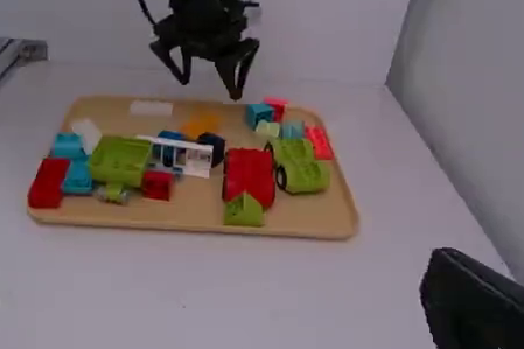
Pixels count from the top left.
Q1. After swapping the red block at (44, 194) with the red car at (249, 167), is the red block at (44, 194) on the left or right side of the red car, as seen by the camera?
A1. right

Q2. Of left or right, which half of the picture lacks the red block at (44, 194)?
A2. right

